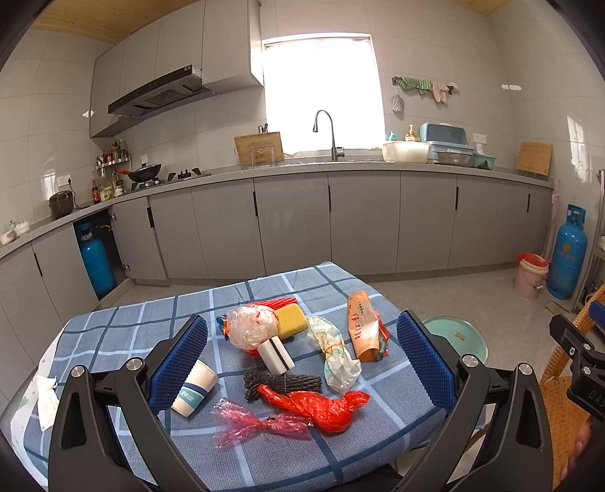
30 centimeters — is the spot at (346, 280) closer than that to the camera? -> no
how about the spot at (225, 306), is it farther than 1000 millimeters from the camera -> no
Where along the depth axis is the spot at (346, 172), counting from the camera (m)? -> about 1.242 meters
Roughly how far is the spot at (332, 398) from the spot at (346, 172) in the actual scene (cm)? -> about 116.6 centimeters
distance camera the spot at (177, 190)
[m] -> about 1.349 meters
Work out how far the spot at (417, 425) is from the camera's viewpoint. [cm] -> about 22.3 centimeters
